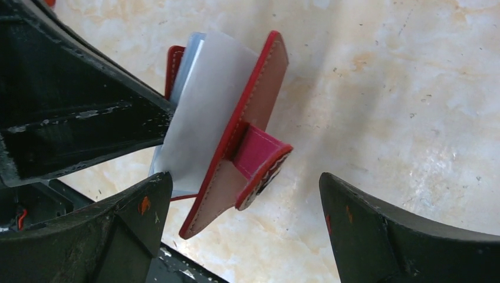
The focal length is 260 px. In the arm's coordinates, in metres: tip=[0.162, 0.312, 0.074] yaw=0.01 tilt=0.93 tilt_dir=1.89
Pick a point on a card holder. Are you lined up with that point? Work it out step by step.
Card holder: at (250, 155)
Going straight down, the gripper lands at: (243, 178)
Error right in the picture ≈ 0.013 m
Error up in the picture ≈ 0.015 m
Picture right, in the arm's axes = (cos(yaw), sin(yaw)) = (cos(0.01), sin(0.01)) = (1.000, 0.010)
Picture up, in the arm's axes = (-sin(yaw), cos(yaw)) = (-0.010, 1.000)
Move = error right × picture right + error up × picture up = 0.013 × (1.000, 0.010) + 0.015 × (-0.010, 1.000) = (0.013, 0.015) m
Goal = tip + move = (0.162, 0.312) + (0.013, 0.015) = (0.175, 0.327) m
Length of the move = √(0.013² + 0.015²) = 0.01985 m
Lined up (within 0.02 m)? 0.01985 < 0.02, so yes
